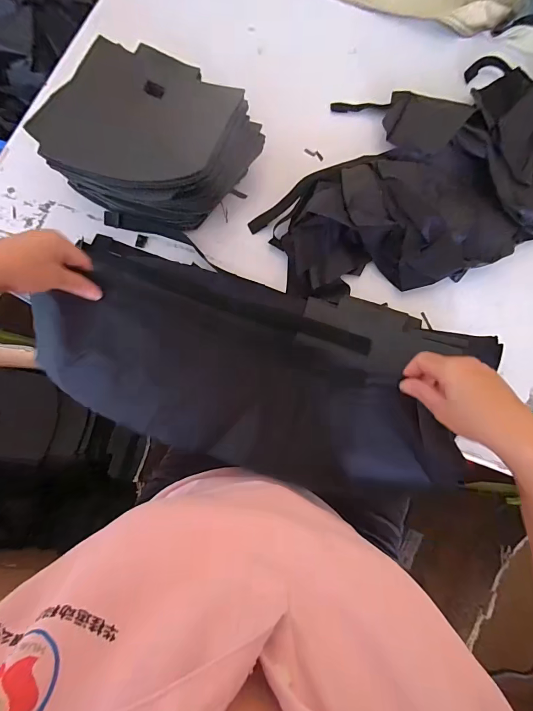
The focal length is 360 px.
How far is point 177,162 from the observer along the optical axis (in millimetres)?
495

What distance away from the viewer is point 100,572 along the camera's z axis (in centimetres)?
21.8

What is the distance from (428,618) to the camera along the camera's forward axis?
230 mm

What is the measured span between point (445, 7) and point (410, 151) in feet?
1.111

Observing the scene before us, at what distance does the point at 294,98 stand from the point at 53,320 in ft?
1.675

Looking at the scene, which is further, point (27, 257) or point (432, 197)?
point (432, 197)

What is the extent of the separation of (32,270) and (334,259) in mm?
376

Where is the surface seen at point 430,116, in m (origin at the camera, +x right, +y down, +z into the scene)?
(0.246, -0.359, 0.534)

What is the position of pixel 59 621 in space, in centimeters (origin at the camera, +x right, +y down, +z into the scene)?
(-10.8, 13.9, 18.5)

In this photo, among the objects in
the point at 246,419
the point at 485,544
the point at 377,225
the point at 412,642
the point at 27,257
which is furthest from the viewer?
the point at 485,544

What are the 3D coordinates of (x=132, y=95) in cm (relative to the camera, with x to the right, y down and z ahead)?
(-18.0, -34.7, 47.5)

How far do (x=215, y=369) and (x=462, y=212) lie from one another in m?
0.421

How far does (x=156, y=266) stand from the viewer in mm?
516

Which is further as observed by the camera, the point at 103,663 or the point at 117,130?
the point at 117,130

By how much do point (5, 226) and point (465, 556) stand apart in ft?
3.563

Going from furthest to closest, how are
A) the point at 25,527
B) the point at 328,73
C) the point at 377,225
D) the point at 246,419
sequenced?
the point at 25,527
the point at 328,73
the point at 377,225
the point at 246,419

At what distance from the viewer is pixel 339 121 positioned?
583 millimetres

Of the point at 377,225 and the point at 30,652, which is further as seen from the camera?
the point at 377,225

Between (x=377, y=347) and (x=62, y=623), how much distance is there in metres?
0.424

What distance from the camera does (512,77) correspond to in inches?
23.54

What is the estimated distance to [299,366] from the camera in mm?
428

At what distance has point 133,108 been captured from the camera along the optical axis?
0.478m

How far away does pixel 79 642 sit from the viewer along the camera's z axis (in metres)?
0.183
